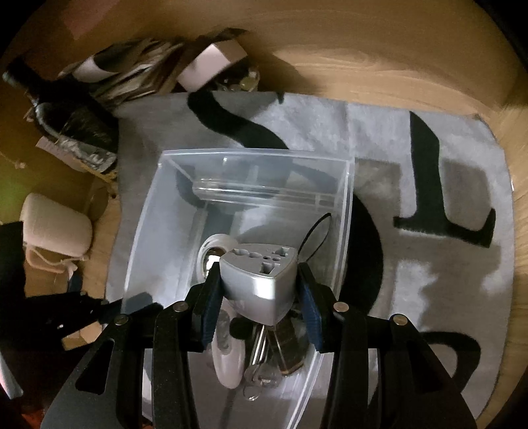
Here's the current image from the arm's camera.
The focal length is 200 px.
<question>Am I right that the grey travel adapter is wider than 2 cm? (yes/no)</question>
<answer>Yes</answer>
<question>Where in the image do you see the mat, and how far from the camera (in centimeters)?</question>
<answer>(428, 184), 16.7 cm</answer>
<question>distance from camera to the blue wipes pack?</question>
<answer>No blue wipes pack in view, so I can't say.</answer>
